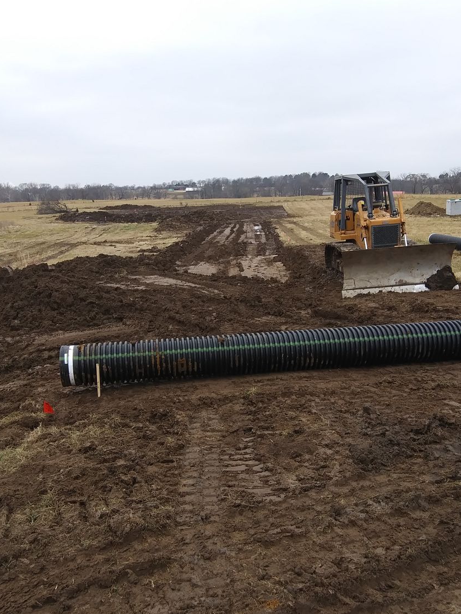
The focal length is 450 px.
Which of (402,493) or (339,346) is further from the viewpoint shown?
(339,346)

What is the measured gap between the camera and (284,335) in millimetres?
7119

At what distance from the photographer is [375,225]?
11903 mm

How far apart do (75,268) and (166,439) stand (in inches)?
437

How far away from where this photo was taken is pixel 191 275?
1468cm

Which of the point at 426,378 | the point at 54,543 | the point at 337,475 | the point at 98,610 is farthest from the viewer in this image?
the point at 426,378

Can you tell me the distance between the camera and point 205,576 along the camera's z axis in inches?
127

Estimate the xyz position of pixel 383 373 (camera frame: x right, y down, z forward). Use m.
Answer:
(2.33, 1.02, 6.80)

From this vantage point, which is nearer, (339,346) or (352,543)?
(352,543)

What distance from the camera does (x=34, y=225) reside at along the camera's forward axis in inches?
1574

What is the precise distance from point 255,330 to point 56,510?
5399 millimetres

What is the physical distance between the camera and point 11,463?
4.77m

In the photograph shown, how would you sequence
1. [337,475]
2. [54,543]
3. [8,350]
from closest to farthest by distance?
1. [54,543]
2. [337,475]
3. [8,350]

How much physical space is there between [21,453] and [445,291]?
10026 millimetres

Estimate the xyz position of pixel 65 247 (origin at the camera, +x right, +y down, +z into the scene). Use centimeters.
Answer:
(-884, -316, 2383)

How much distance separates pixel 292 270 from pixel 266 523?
38.5ft

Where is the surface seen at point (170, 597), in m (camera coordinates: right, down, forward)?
(-0.42, 2.03, 3.06)

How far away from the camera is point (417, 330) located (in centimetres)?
716

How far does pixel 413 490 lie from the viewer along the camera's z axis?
405 centimetres

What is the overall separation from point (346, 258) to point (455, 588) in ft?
28.4

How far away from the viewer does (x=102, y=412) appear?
230 inches

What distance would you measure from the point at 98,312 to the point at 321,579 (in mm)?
8319

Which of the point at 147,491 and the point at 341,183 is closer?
the point at 147,491
